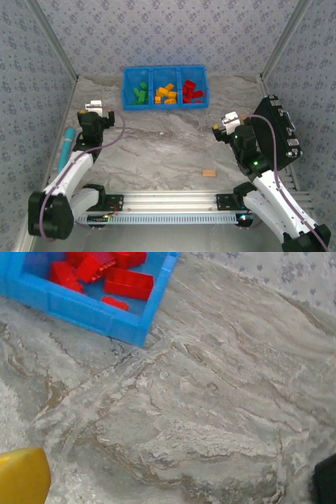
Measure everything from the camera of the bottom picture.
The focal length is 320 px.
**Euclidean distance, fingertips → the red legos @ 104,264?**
about 34.9 centimetres

